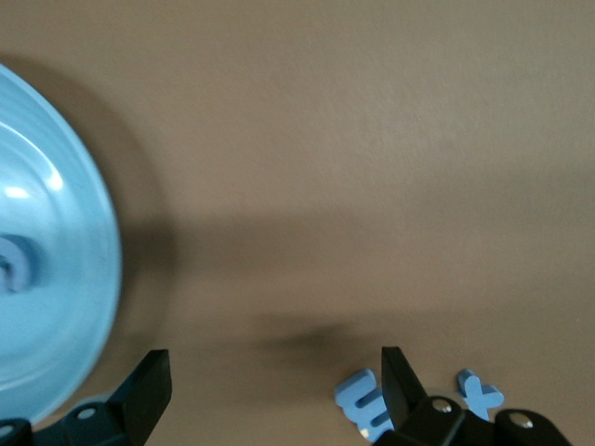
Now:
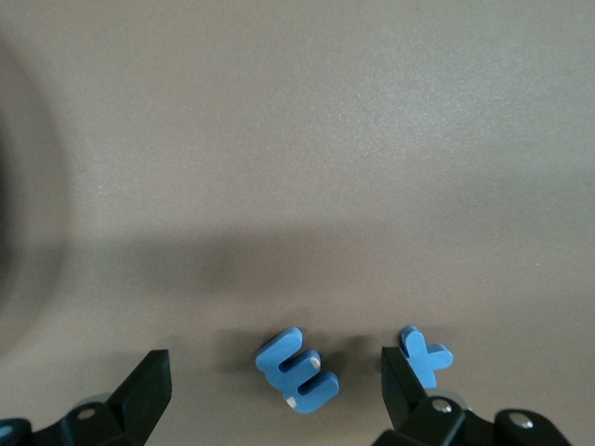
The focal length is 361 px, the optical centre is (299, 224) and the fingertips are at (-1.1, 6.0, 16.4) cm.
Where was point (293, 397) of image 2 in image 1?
[366, 429]
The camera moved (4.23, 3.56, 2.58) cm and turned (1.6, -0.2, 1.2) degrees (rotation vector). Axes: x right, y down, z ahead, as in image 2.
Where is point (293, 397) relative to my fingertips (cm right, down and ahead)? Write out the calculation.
Same point in image 1: (366, 429)
Lens distortion: small
Corrected for the turn = (366, 429) rotated by (-1.6, 0.2, -1.2) degrees = (373, 441)
Shift in x = 373 - 293 = 80 px
Pixels from centre = 373 - 299 = 74 px
Depth = (focal length × move right - pixels from centre × move ahead) / shift = (361 × 4.23 - 74 × 2.58) / 80 = (1527.03 - 190.92) / 80 = 1336.11 / 80 = 16.7 cm
Right of the camera = (x - centre x) × depth / focal length = (293 - 299) × 16.7 / 361 = -0.3 cm
Down from the camera = (y - centre y) × depth / focal length = (397 - 224) × 16.7 / 361 = 8.0 cm
From the fingertips = (right, down, depth) - fingertips = (-0.3, 8.0, 16.7) - (-1.1, 6.0, 16.4) = (0.8, 2.0, 0.3) cm
Is that point where the fingertips would close? no
